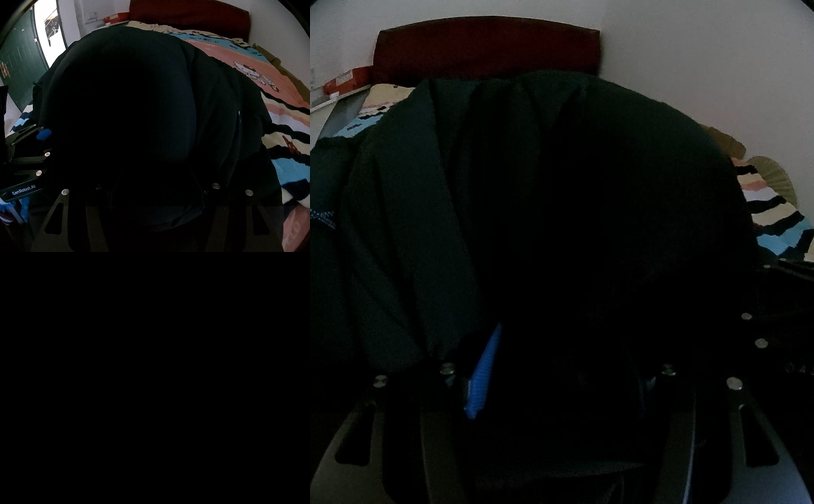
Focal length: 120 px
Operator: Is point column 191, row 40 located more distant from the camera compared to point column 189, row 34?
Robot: no
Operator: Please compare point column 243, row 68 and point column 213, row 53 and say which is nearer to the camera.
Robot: point column 243, row 68
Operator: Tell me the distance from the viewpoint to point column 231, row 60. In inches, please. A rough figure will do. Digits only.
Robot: 18
